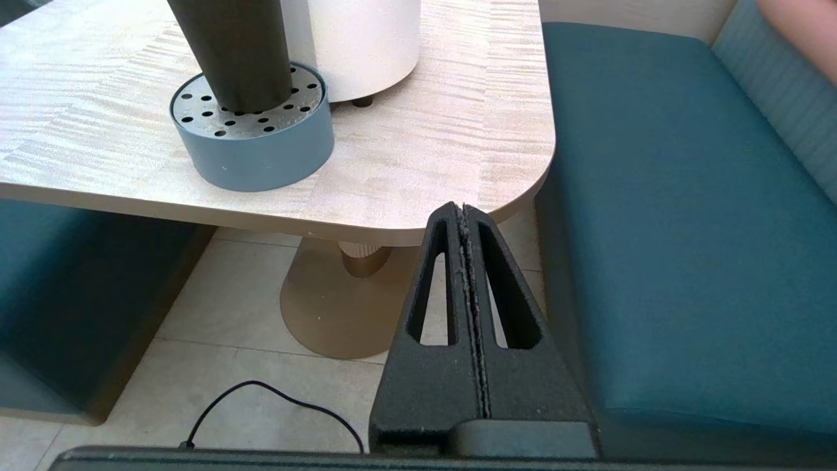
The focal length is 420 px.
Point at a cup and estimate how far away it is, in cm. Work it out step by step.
Pixel: (232, 48)
Endpoints: (196, 59), (286, 44)
Size in the image = √((286 − 196)² + (59 − 44)²) = 91 px
True size ≈ 6.3 cm
Depth = focal length × true size / size in the image = 420 × 6.3 / 91 = 29.1 cm
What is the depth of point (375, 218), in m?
0.317
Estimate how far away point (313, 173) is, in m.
0.349
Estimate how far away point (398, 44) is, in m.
0.391
